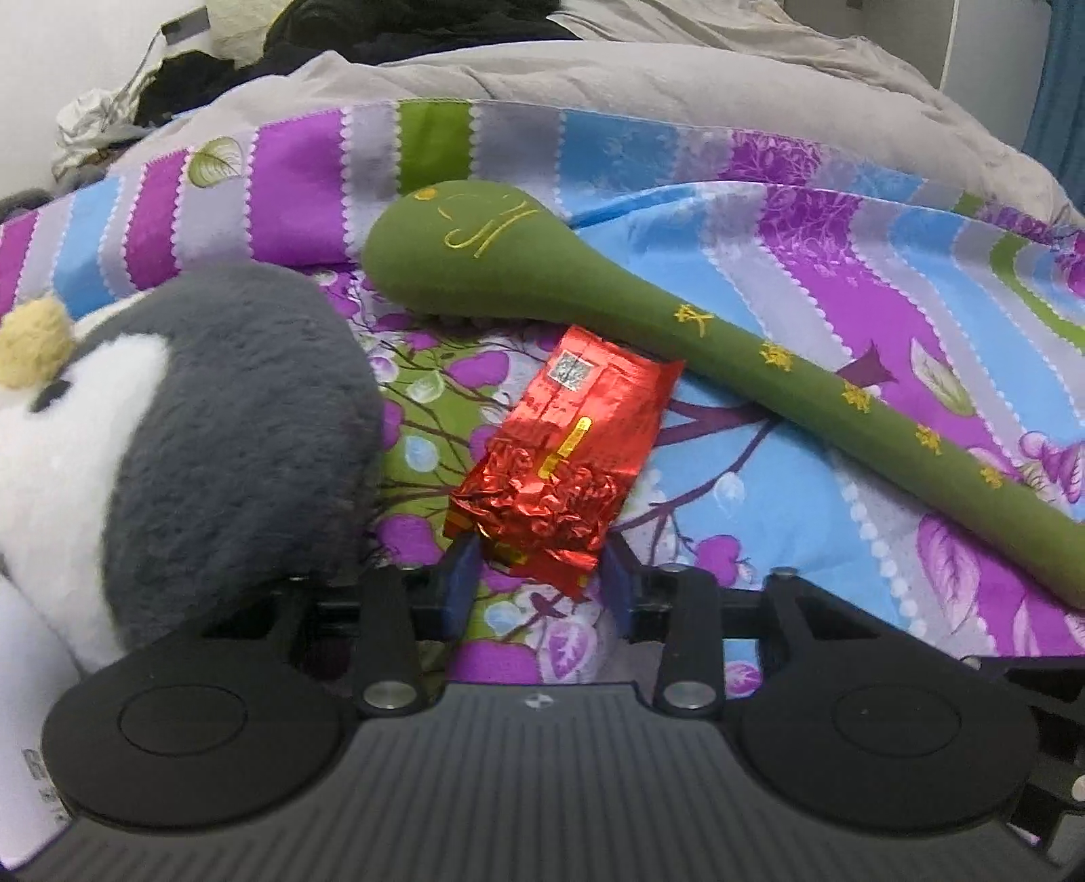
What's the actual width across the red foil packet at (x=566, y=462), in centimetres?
That'd be about 4.7 cm.

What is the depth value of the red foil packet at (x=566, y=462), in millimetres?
Roughly 159 mm from the viewpoint.

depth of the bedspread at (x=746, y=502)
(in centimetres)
It's 17.9 cm away.

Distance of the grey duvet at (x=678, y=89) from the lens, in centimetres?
It's roughly 28.7 cm from the lens.

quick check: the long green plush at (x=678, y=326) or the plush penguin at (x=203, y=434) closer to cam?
Should be the plush penguin.

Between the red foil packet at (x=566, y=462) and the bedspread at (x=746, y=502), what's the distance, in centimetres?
7.4 cm or so.

